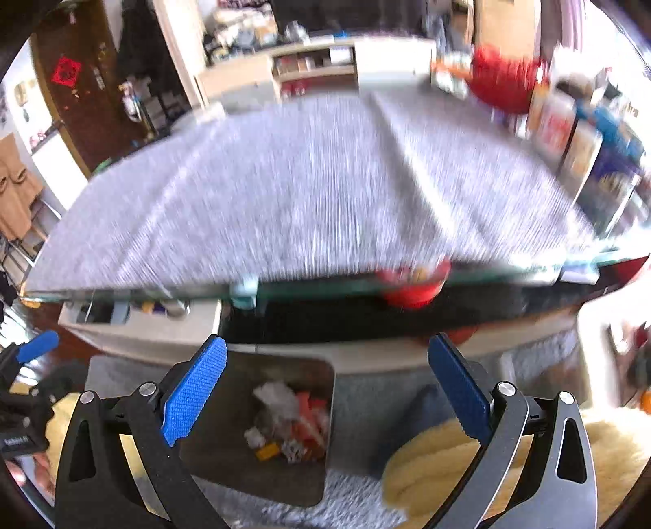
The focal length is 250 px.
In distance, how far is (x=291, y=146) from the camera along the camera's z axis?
289mm

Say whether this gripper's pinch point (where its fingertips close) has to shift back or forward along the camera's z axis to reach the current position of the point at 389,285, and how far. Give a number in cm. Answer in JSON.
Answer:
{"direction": "forward", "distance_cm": 3.6}

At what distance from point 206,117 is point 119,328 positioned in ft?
3.821

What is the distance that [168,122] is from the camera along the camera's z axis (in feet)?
5.240

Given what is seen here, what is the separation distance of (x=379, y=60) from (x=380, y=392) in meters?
1.586

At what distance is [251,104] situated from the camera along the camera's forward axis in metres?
1.312

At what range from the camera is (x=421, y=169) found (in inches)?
8.84

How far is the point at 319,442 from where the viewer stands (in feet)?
1.239

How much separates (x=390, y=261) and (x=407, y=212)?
0.052 metres

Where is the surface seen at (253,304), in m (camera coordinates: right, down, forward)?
(-0.103, 0.053, 0.348)

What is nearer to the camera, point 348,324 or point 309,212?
point 309,212

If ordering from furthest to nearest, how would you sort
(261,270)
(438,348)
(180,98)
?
(180,98), (261,270), (438,348)

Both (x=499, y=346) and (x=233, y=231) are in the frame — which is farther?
(x=499, y=346)

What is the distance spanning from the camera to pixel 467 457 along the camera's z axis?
0.165 m

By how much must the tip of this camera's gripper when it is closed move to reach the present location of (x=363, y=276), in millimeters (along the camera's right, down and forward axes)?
(25, -30, 39)

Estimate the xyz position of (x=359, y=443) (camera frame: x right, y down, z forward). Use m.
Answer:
(0.067, 0.344, 0.399)

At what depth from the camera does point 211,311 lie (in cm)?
35.7

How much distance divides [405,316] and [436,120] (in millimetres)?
297

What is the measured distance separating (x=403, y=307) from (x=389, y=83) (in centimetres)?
146.7

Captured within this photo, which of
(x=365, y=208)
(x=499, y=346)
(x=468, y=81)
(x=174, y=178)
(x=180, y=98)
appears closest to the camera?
(x=365, y=208)

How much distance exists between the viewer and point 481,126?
291 mm

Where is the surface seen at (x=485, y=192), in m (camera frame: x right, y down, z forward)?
(0.157, -0.074, 0.200)

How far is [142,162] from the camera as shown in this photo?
1.279ft

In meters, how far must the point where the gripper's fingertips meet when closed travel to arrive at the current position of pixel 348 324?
0.210

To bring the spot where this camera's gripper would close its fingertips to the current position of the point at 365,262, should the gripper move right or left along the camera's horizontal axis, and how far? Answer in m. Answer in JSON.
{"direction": "right", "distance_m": 0.027}

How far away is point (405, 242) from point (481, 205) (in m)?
0.094

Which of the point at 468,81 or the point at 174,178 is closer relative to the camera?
the point at 174,178
